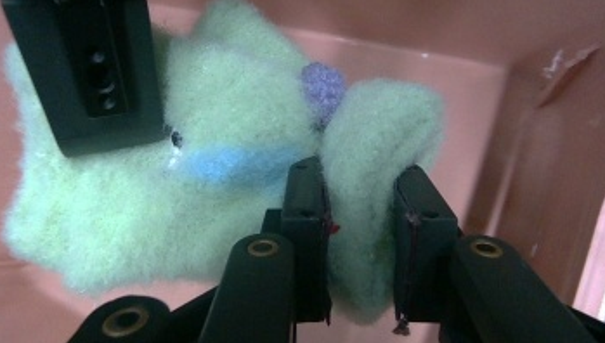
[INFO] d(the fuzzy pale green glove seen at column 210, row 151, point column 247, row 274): 3.6 cm
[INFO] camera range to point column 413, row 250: 7.4 cm
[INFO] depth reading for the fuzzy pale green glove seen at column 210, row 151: 8.8 cm
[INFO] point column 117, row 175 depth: 8.6 cm
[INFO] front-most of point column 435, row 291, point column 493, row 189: point column 435, row 291
